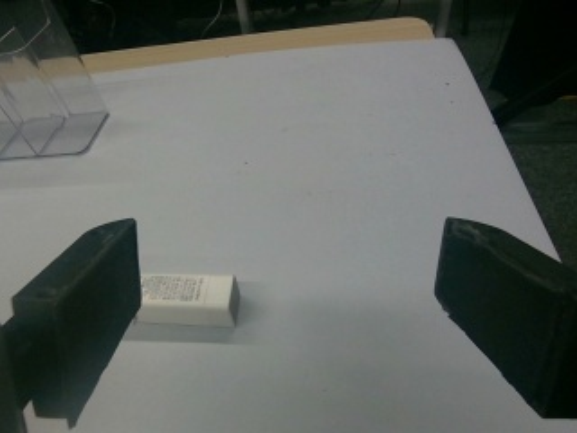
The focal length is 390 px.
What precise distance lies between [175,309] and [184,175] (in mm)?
114

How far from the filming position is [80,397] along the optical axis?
0.067 m

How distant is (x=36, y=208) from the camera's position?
10.18 inches

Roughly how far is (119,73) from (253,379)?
337 mm

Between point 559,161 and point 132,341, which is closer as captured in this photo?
point 132,341

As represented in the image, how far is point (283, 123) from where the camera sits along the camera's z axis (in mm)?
290

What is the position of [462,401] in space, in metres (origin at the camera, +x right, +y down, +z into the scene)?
(0.067, 0.072, 0.158)

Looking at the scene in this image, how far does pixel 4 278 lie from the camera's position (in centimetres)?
22.0

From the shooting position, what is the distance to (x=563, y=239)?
0.964 meters

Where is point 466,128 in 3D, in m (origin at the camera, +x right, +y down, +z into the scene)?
(0.114, -0.057, 0.264)

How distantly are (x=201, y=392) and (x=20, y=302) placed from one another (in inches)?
4.97

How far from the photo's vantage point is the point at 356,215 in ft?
0.740

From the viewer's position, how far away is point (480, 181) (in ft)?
0.764

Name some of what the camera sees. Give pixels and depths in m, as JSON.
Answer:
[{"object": "eraser", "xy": [188, 300], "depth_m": 0.175}]

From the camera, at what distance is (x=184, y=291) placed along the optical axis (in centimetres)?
17.8

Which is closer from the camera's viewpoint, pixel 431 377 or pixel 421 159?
pixel 431 377

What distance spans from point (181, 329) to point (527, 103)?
1265 mm

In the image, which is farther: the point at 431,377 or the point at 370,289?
the point at 370,289
